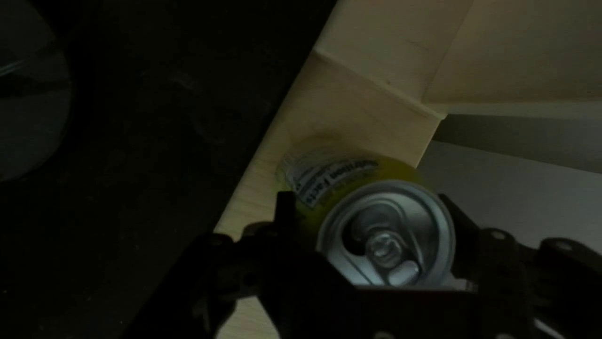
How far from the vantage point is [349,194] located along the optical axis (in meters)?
0.129

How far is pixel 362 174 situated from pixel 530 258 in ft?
0.208

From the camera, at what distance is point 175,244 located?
230 mm

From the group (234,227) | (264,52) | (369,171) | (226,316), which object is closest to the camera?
(226,316)

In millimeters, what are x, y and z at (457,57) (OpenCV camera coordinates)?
(95, -69, 210)

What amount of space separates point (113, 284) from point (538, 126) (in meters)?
0.623

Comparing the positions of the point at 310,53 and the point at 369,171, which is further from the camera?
the point at 310,53

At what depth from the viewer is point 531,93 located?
0.144 meters

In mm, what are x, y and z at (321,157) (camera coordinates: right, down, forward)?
(10, -7, 169)

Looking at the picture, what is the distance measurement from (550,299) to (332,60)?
0.160 meters

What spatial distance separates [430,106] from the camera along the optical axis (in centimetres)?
22.3

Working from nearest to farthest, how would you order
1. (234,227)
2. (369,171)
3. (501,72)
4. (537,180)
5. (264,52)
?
1. (369,171)
2. (501,72)
3. (264,52)
4. (234,227)
5. (537,180)

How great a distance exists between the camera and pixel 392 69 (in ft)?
0.719

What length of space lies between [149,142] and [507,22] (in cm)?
21.2

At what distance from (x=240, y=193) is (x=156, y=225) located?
5.8 cm

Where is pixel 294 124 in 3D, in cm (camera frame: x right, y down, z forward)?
(-0.5, -3.1, 22.7)

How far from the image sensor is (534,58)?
0.150 m

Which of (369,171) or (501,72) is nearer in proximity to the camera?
(369,171)

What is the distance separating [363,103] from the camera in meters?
0.233

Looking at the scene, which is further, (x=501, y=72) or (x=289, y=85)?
(x=289, y=85)

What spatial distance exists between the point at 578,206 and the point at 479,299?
20.30 inches

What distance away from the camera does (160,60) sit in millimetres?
204

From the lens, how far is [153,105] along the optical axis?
0.209 meters
